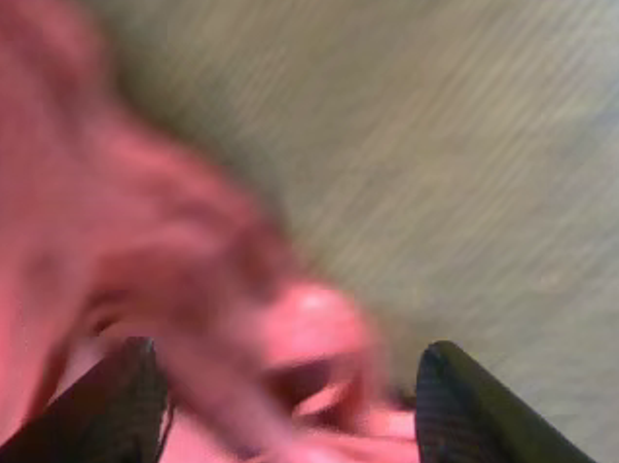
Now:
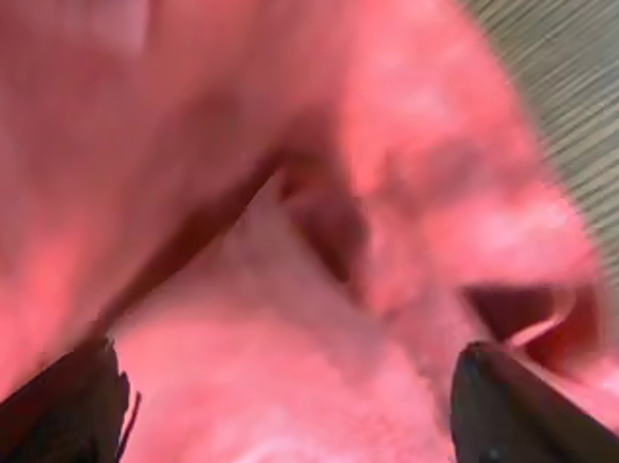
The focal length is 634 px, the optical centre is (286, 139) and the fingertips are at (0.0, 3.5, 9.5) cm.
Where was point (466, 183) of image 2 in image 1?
[240, 290]
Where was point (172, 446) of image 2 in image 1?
out of view
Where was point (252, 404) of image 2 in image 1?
out of view
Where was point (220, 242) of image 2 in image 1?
[69, 373]
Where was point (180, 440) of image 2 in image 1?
out of view
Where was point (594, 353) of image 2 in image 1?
[374, 404]
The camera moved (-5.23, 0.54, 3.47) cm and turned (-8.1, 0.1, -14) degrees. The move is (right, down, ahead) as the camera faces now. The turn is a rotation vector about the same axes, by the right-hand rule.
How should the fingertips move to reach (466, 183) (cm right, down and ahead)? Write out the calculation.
Match in image 1: (240, 290)
Lens distortion: small
Without the rotation = (240, 290) rotated by (8.1, -0.1, 14) degrees = (216, 183)
Shift in x = 216 - 466 = -250 px
Pixels from centre = 216 - 286 = -70 px
Depth = (focal length * move right - pixels from centre * move ahead) / shift = (634 * (-5.23) - (-70) * 3.47) / (-250) = (-3315.82 - (-242.9)) / (-250) = -3072.92 / (-250) = 12.3 cm
Right of the camera = (x - centre x) * depth / focal length = (466 - 286) * 12.3 / 634 = 3.5 cm
Down from the camera = (y - centre y) * depth / focal length = (183 - 139) * 12.3 / 634 = 0.9 cm
Offset = (right, down, depth) - fingertips = (3.5, 0.9, 12.3) - (0.0, 3.5, 9.5) = (3.5, -2.6, 2.8) cm
Between the fingers? no
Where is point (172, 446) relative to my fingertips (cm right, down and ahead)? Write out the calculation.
Match in image 1: out of view, so can't triangulate
Depth ≈ 16.6 cm
Right of the camera = (x - centre x) * depth / focal length = (172 - 286) * 16.6 / 634 = -3.0 cm
Down from the camera = (y - centre y) * depth / focal length = (446 - 139) * 16.6 / 634 = 8.0 cm
Offset = (right, down, depth) - fingertips = (-3.0, 8.0, 16.6) - (0.0, 3.5, 9.5) = (-3.0, 4.5, 7.1) cm
Between the fingers? no
